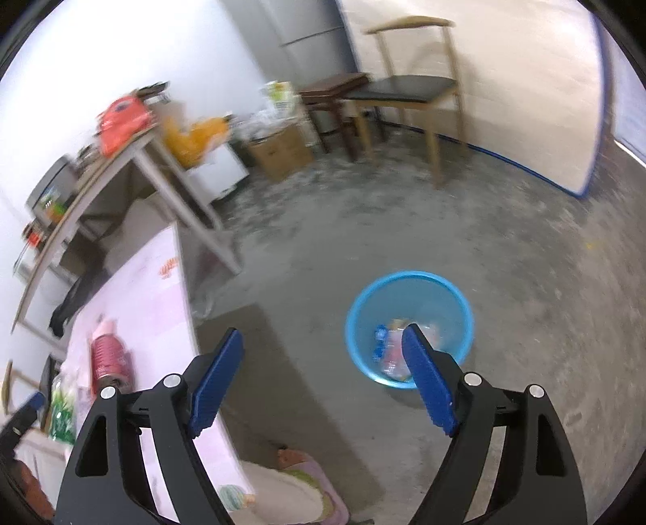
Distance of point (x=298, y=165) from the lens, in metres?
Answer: 1.414 metres
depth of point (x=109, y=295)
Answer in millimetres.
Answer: 475 millimetres
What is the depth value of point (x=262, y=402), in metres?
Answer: 0.680 metres
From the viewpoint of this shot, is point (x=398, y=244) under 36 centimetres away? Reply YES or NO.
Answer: NO
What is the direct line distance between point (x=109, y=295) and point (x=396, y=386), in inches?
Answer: 28.0 inches
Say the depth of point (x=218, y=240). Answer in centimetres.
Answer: 115.2 centimetres
